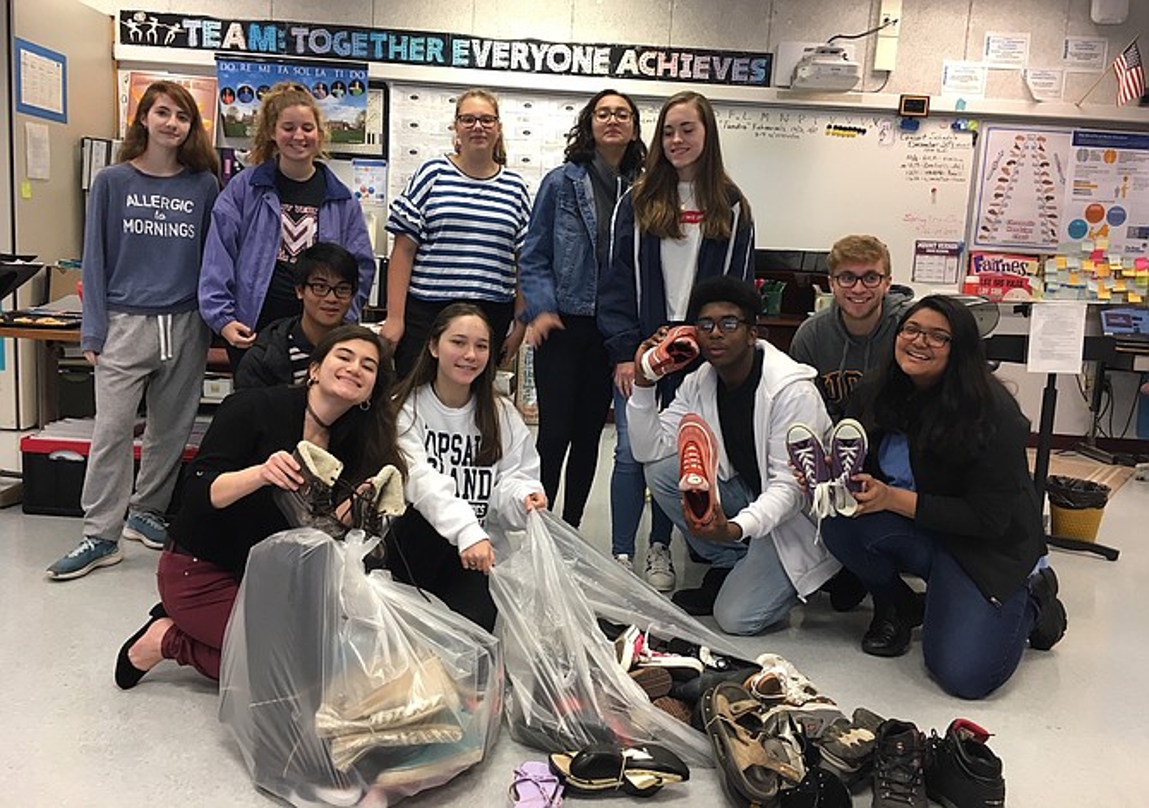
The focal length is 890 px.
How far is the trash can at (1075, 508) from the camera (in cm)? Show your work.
Endpoints: (1079, 478), (1079, 542)
Actual span ≈ 25.9 cm
Span in pixels = 542 - 478 = 64 px
Distance = focal length · actual span / span in pixels = 890 · 25.9 / 64 = 360.2 cm
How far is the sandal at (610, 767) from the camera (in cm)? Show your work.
Endpoints: (559, 778), (687, 766)
Actual span ≈ 25.2 cm
Span in pixels = √((687 - 559)² + (778 - 766)²) = 129 px
Distance = focal length · actual span / span in pixels = 890 · 25.2 / 129 = 173.9 cm
